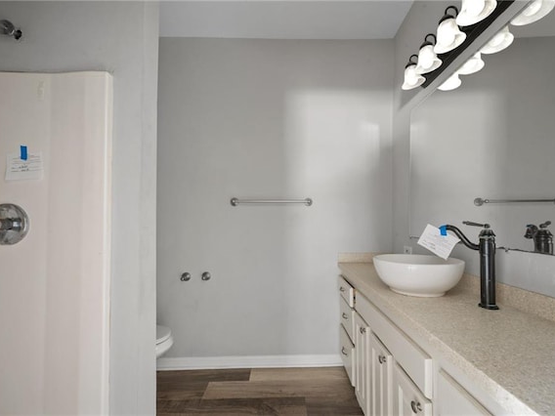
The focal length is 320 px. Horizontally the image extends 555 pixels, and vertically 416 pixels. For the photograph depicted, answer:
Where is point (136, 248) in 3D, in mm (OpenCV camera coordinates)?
(-514, 148, 1173)

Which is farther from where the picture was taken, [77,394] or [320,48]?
[320,48]

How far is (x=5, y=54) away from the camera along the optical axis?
3.87ft

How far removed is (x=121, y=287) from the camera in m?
1.17

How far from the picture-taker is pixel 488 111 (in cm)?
128

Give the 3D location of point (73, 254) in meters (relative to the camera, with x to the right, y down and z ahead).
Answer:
(-0.72, 0.16, 1.14)

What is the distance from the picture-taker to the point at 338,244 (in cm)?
234

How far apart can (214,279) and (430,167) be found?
1627mm

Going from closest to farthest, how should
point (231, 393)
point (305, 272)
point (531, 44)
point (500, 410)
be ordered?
point (500, 410) → point (531, 44) → point (231, 393) → point (305, 272)

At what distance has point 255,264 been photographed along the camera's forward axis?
92.0 inches

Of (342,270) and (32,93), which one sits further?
(342,270)

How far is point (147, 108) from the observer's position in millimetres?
1211

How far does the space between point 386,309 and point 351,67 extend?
1.82 m

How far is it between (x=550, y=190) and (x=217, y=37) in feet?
7.33

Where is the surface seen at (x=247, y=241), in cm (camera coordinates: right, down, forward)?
(-22, 25, 234)

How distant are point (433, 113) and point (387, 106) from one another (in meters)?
0.63

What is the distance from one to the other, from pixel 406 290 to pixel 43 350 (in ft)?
4.47

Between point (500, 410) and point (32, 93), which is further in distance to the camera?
point (32, 93)

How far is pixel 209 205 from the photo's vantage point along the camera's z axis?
233 cm

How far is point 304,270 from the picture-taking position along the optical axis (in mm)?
2333

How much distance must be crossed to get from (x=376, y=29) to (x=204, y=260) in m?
2.06

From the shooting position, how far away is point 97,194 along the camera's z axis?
1.14 m

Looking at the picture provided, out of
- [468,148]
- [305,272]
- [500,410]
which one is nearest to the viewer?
[500,410]
